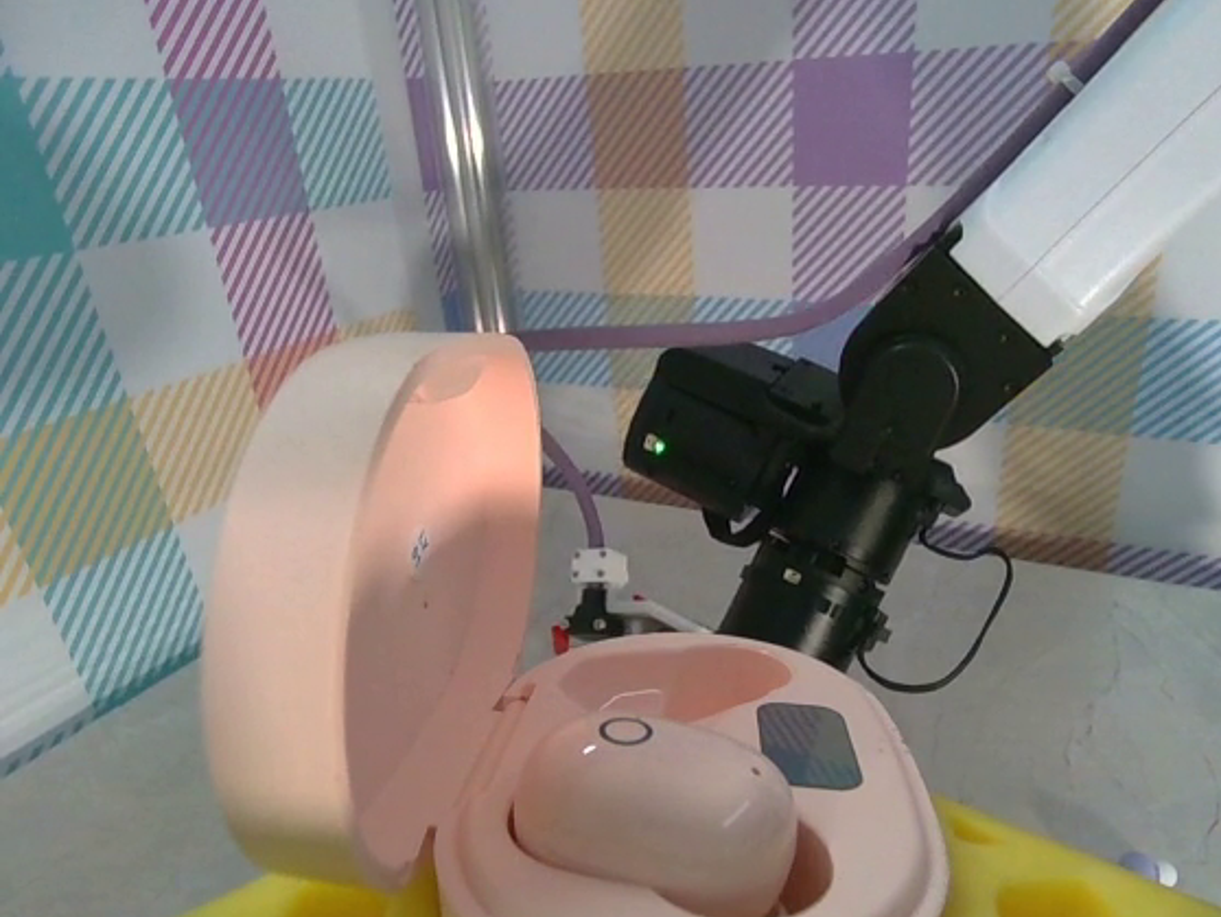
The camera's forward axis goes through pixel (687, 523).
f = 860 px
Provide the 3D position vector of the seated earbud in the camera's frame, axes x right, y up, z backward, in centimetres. -0.1, -1.9, -5.9
